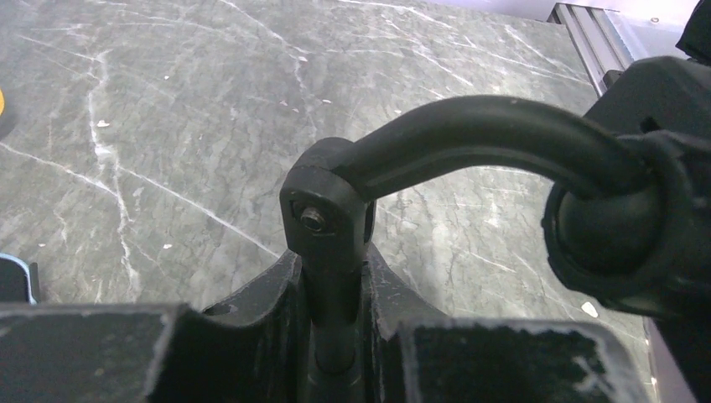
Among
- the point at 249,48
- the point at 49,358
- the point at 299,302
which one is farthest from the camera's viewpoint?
the point at 249,48

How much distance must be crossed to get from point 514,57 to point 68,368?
483 millimetres

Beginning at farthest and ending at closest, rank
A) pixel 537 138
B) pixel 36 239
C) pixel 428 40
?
pixel 428 40 → pixel 36 239 → pixel 537 138

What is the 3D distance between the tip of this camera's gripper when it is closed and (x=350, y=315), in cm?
4.0

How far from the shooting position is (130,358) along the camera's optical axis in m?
0.03

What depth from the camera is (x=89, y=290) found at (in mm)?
208

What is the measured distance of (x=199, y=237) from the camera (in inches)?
9.32

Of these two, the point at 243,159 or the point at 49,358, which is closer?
the point at 49,358

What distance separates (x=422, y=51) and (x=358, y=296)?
37.0cm

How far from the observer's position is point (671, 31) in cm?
51.0

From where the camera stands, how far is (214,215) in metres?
0.25

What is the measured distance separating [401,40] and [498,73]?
0.12 meters

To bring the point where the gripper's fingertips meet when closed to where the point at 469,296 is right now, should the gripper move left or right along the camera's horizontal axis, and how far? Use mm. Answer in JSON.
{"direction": "right", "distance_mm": 78}

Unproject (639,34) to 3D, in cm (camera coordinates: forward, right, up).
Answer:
(49.2, 39.1, 23.2)

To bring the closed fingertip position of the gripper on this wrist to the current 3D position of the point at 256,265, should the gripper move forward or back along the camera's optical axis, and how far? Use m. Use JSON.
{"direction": "forward", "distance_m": 0.079}

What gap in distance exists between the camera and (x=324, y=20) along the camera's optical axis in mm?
436

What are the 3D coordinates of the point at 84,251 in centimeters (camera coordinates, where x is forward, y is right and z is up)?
(22.3, -16.8, -3.0)

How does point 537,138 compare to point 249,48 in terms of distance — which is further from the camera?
point 249,48

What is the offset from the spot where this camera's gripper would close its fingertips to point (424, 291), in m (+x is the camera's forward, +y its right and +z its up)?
(0.078, 0.050, -0.038)

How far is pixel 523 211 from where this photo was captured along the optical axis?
0.904 feet

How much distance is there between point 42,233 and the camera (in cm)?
22.8

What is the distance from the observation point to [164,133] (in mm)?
294

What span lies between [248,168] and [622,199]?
0.25m

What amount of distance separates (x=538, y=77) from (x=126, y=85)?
0.42 meters

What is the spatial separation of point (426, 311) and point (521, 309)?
0.18m

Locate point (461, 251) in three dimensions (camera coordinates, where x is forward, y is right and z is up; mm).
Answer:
(248, 73, -33)

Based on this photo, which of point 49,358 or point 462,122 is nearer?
point 49,358
